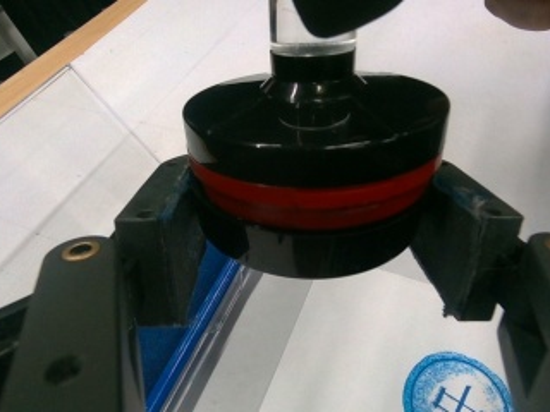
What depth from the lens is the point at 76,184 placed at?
0.287 meters

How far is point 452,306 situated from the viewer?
0.082m

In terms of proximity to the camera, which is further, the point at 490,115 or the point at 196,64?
the point at 196,64

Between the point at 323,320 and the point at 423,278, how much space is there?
58 mm

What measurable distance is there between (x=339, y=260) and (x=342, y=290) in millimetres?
127

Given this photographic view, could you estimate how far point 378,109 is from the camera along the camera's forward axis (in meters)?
0.081

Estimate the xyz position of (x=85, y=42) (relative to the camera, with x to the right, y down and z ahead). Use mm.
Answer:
(-239, -206, 472)

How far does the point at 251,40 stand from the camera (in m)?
0.378

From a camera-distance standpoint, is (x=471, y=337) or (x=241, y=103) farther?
(x=471, y=337)

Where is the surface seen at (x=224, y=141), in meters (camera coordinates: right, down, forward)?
(-0.010, -0.013, 0.075)

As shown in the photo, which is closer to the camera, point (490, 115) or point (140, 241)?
point (140, 241)

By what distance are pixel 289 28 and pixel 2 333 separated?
81 mm

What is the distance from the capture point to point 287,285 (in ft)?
0.678

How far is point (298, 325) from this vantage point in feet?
0.630

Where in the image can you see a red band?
(315, 206)

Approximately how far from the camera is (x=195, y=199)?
0.297 ft

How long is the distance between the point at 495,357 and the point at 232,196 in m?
0.159

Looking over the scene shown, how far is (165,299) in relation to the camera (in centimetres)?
7.9
